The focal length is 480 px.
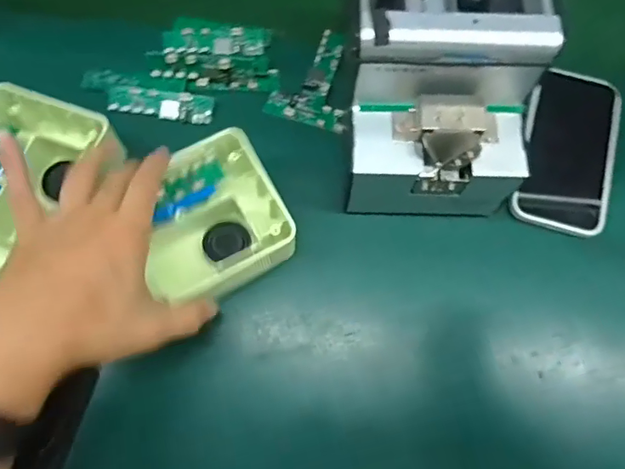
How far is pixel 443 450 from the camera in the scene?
47.1cm

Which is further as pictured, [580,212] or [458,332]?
[458,332]

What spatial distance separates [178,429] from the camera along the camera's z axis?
16.22 inches

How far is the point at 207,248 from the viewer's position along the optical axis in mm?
392

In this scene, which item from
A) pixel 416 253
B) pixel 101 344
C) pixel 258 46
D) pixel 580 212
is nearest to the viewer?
pixel 101 344

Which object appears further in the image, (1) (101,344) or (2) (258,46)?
(2) (258,46)

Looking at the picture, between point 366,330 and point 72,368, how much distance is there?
298 millimetres

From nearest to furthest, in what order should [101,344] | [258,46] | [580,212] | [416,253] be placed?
[101,344] < [580,212] < [258,46] < [416,253]

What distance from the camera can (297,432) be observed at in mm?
459

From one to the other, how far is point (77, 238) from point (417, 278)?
1.084 ft

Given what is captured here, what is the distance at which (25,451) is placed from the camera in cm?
27.7

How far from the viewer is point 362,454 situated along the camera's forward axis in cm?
46.7

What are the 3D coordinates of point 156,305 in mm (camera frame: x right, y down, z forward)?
(-102, 46, 319)

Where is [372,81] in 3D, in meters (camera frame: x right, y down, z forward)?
(0.042, -0.107, 0.337)

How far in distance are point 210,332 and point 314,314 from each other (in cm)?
10.8

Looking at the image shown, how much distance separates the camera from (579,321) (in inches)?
17.76

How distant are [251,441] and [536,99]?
1.302 feet

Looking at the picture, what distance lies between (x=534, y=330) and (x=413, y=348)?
0.119 metres

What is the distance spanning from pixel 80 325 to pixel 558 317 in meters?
0.411

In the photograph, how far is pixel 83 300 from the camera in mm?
284

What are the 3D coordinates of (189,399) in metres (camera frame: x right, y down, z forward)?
(-0.107, 0.143, 0.424)

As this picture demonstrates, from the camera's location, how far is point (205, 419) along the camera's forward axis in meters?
0.427
